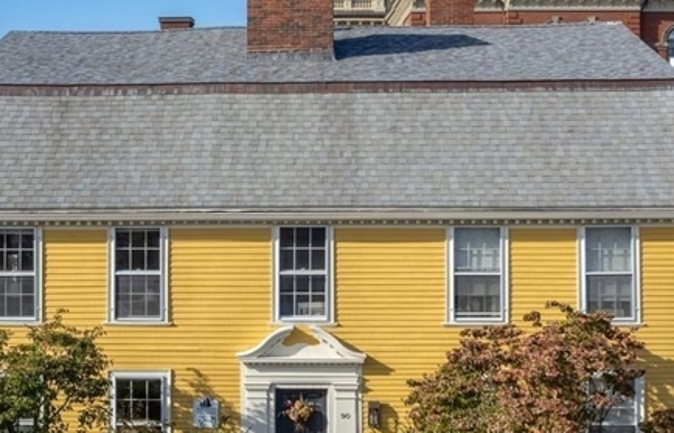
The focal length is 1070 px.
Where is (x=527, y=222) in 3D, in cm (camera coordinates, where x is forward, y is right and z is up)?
(1704, 301, -11)

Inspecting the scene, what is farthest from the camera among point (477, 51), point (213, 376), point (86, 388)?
point (477, 51)

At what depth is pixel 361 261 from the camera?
17.0 metres

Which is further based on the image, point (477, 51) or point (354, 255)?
point (477, 51)

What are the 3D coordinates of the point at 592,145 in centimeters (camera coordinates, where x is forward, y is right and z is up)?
(1774, 417, 115)

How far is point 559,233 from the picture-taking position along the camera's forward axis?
17076mm

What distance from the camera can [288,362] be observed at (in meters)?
16.6

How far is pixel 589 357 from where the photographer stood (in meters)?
14.1

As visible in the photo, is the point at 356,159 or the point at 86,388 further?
the point at 356,159

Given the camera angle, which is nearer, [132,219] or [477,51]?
[132,219]

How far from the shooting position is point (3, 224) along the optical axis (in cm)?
1696

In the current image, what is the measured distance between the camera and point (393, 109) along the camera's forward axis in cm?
1849

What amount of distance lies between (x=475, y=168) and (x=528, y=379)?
15.2ft

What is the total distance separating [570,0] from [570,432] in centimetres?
4473

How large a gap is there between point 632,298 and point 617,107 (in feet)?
11.3

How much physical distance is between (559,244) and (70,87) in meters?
8.76

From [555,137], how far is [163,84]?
6733 mm

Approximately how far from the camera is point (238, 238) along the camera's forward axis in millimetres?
17078

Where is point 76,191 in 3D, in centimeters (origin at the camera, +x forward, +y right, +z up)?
(1712, -419, 39)

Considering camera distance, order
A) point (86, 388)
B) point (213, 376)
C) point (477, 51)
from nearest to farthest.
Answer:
point (86, 388) < point (213, 376) < point (477, 51)

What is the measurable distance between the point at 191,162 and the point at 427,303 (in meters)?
4.50

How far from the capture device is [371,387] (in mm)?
16817

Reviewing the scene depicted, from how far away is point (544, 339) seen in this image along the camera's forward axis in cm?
1439
